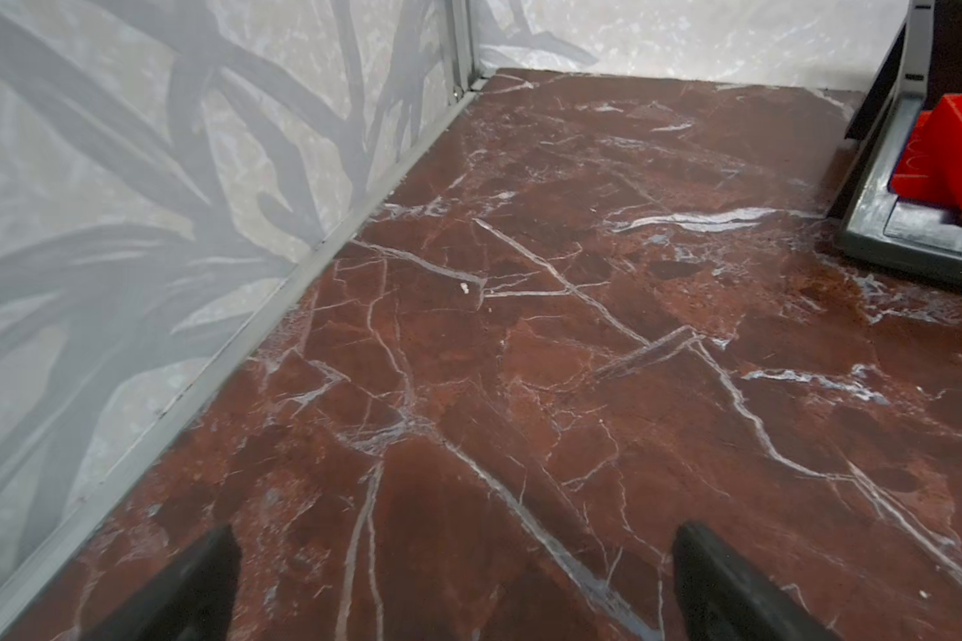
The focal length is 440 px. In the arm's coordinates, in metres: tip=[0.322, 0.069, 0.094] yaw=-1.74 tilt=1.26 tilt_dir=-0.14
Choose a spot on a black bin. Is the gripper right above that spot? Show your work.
Black bin: pixel (949, 257)
Where the gripper would land: (482, 636)
Error right in the picture ≈ 0.209 m
Error up in the picture ≈ 0.112 m
Picture right, in the arm's axes = (cos(yaw), sin(yaw)) = (cos(-1.74), sin(-1.74)) = (-0.168, -0.986)
Picture up, in the arm's axes = (-sin(yaw), cos(yaw)) = (0.986, -0.168)
Move = error right * picture right + error up * picture up = 0.209 * (-0.168, -0.986) + 0.112 * (0.986, -0.168) = (0.075, -0.225) m
New position = tip + move = (0.322, 0.069) + (0.075, -0.225) = (0.397, -0.156) m
Distance to move = sqrt(0.075^2 + (-0.225)^2) = 0.237 m
Lined up (within 0.02 m)? 0.237 >= 0.02, so no
